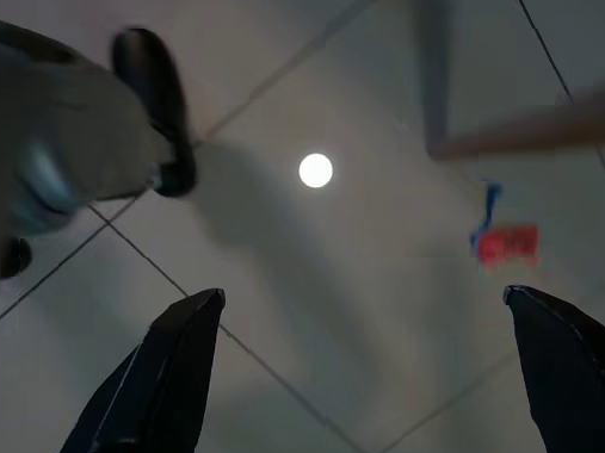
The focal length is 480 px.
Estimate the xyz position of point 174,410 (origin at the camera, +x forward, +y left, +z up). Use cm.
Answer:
(8.0, 2.1, -3.0)

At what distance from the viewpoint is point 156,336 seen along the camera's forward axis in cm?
8.5

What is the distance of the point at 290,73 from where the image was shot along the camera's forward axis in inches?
23.24

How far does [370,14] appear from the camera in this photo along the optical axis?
57.6cm

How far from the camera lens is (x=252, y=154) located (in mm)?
615

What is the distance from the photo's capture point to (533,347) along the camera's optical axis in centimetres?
9.8

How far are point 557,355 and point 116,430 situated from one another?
7.6 cm

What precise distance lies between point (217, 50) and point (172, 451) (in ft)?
1.82

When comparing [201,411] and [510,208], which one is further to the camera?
[510,208]

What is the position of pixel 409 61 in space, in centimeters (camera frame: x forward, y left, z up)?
(59.6, -13.4, 20.5)

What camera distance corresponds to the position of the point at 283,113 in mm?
603

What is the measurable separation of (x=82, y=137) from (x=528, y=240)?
24.75 inches

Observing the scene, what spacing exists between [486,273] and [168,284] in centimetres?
44.9

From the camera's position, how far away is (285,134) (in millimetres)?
611

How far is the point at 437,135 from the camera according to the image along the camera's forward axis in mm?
626

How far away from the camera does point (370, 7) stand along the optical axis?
1.883ft

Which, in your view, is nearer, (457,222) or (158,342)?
(158,342)

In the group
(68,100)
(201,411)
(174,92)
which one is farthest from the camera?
(174,92)

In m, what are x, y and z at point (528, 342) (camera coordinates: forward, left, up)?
(0.101, -0.048, -0.025)

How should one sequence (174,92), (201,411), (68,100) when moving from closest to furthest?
(201,411) → (68,100) → (174,92)

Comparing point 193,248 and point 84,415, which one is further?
point 193,248

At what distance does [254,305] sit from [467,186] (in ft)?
1.10
